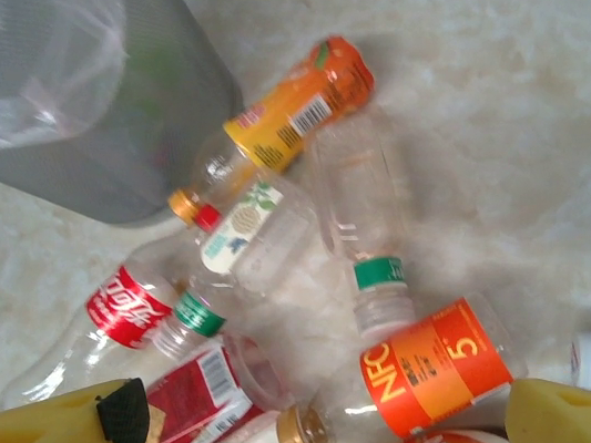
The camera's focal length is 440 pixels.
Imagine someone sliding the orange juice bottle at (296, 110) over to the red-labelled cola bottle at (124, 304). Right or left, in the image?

left

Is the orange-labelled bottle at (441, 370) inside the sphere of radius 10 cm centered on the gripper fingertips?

nope

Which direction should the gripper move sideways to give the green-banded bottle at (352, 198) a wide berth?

left

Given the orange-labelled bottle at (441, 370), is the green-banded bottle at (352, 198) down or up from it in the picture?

up

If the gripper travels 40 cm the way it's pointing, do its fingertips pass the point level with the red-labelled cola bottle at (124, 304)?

yep

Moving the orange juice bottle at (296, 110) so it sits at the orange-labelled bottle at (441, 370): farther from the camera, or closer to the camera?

closer

